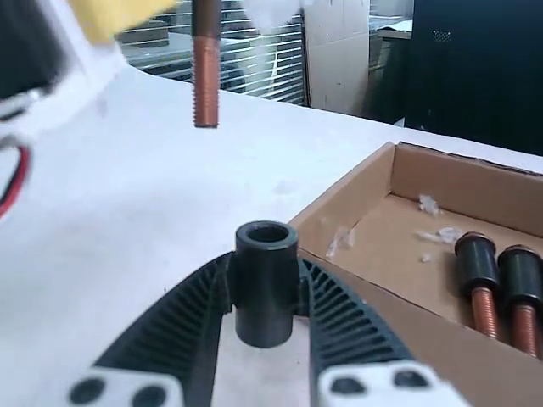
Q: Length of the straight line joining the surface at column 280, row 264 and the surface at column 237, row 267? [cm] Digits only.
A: 1.4
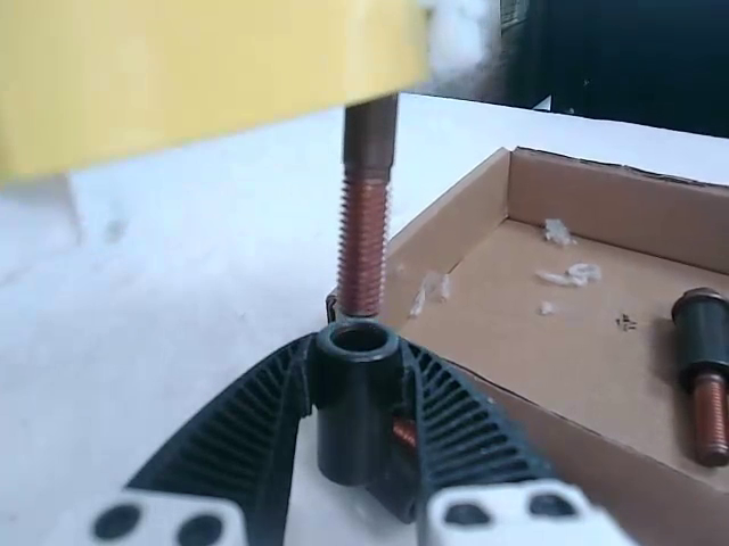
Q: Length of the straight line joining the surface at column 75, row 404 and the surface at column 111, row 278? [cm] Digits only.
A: 8.8
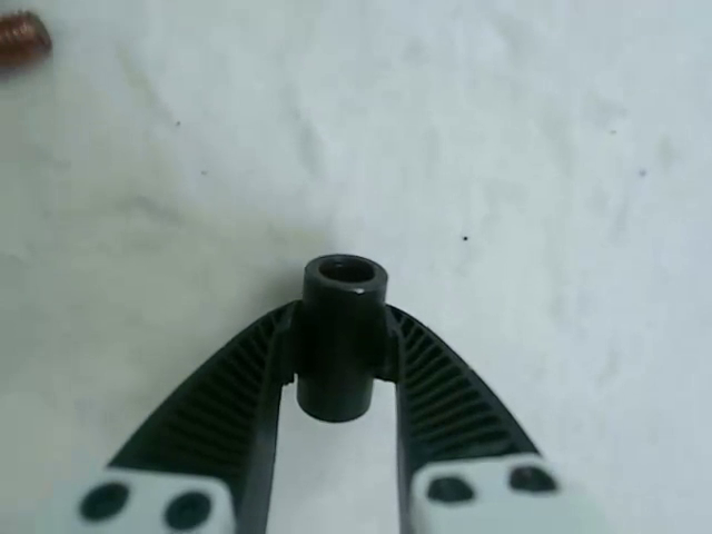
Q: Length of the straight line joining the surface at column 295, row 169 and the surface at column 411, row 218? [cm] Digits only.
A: 3.5
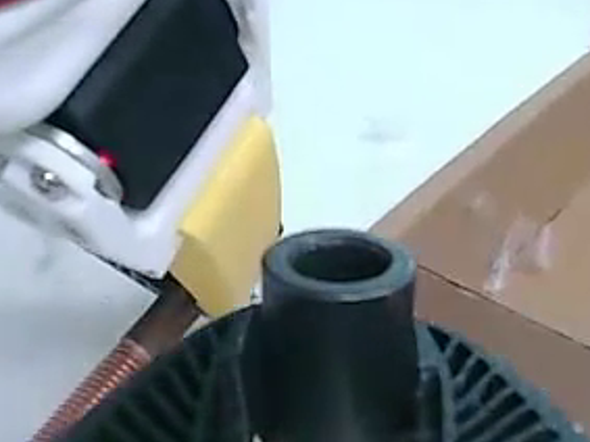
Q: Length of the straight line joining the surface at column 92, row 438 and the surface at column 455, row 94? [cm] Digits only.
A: 29.1
